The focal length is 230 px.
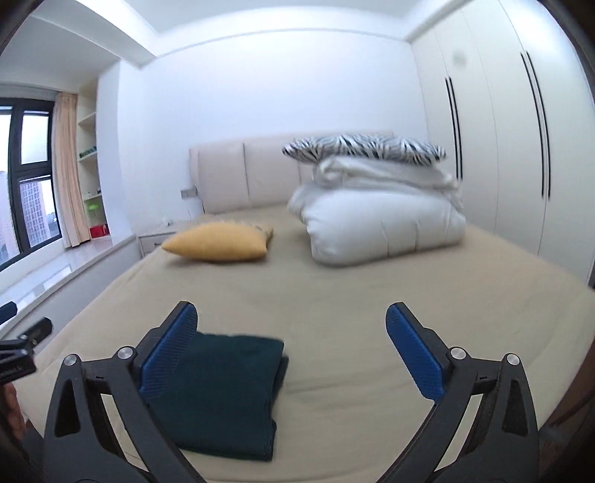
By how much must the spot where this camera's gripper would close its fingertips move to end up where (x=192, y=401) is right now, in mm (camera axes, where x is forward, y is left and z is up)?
(148, 160, -224)

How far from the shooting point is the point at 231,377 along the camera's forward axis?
1.095ft

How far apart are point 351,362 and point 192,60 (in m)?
2.864

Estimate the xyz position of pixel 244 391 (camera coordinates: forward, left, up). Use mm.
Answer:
(307, 75, -244)

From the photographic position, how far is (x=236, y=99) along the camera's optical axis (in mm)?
1923

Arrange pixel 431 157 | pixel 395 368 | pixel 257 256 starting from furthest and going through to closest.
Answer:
pixel 257 256
pixel 431 157
pixel 395 368

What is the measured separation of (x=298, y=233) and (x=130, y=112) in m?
2.347

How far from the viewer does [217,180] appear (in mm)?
2028

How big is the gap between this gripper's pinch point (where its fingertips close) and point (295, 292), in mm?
531

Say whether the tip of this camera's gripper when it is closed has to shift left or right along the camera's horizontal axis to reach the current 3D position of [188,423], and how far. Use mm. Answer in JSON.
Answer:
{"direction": "left", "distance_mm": 155}

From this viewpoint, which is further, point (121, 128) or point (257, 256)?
point (121, 128)

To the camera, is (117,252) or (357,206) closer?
(357,206)

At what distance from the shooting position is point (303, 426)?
26.1 centimetres

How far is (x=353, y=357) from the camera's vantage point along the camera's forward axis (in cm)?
39.2

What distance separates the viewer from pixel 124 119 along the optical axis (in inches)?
67.49

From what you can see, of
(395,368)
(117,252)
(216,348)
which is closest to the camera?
(395,368)

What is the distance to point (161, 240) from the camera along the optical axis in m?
1.913

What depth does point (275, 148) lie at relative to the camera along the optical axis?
1.893 meters

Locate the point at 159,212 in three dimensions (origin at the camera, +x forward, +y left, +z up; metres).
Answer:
(2.252, 1.465, 0.304)

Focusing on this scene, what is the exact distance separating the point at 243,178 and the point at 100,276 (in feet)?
4.900

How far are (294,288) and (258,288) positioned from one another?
0.110 meters

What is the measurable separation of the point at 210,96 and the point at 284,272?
210.1 cm

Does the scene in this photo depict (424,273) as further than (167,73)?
No

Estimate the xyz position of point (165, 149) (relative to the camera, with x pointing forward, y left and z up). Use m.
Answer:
(2.072, 1.358, 0.981)

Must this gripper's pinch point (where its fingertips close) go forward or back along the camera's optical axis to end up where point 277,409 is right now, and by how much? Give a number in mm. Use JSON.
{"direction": "forward", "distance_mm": 165}

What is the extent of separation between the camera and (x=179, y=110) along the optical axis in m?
1.950

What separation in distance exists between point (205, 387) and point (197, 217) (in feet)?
7.191
